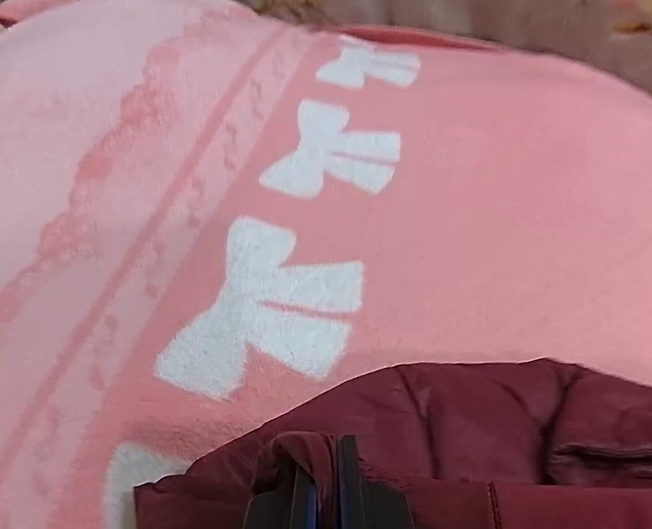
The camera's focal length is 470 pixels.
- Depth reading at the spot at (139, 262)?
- 25.7cm.
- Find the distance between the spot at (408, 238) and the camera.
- 28.9cm.
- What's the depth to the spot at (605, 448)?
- 16.8cm.
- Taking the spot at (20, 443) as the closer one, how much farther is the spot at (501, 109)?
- 22.2cm.
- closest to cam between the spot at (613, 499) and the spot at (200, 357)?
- The spot at (613, 499).
